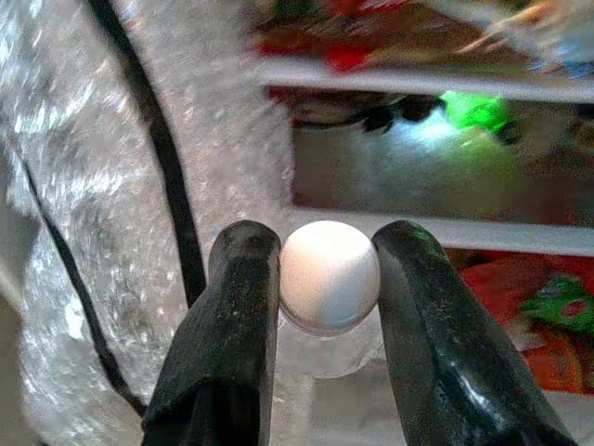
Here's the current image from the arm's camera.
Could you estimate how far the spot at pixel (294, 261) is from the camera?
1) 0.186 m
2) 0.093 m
2
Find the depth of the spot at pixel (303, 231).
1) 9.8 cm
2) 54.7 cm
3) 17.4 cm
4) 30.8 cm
1
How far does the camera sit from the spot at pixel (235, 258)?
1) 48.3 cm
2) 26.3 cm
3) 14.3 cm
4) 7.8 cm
4
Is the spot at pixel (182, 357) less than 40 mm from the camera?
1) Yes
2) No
2
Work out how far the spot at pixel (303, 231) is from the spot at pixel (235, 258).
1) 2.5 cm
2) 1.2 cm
1
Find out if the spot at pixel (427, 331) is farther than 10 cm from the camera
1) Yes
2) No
2
